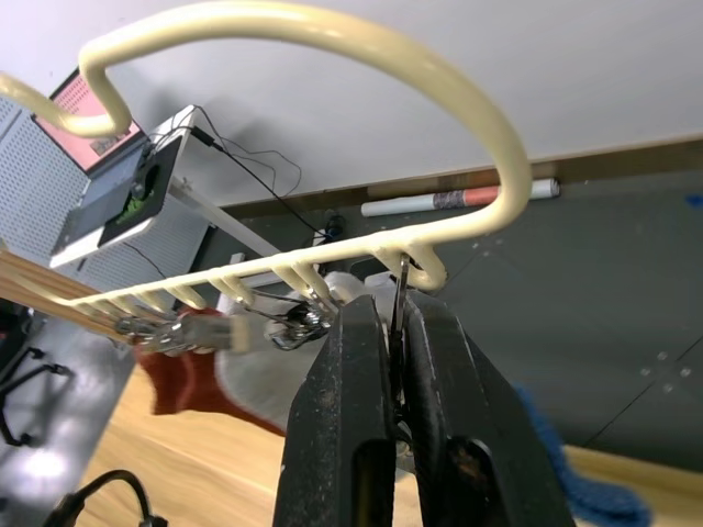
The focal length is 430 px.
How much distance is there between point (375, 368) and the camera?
2.70 inches

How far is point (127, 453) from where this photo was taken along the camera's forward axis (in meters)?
0.56

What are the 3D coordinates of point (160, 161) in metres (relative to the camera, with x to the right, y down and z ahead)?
(-0.476, -0.247, 1.068)

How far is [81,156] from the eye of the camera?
1305 millimetres

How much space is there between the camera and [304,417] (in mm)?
64

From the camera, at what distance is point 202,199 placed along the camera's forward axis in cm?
116.4

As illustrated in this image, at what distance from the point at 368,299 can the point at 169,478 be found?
519 millimetres

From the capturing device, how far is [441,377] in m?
0.07

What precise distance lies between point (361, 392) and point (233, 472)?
44.7 centimetres

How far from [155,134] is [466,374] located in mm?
1312

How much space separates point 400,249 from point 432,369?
0.03 m

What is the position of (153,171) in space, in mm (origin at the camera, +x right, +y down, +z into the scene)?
(-491, -220, 1058)

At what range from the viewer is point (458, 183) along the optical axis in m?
1.27

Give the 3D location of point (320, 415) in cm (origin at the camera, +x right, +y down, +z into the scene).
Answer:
(-0.5, 2.3, 6.3)

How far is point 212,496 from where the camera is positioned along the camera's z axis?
1.456 feet

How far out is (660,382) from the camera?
846mm
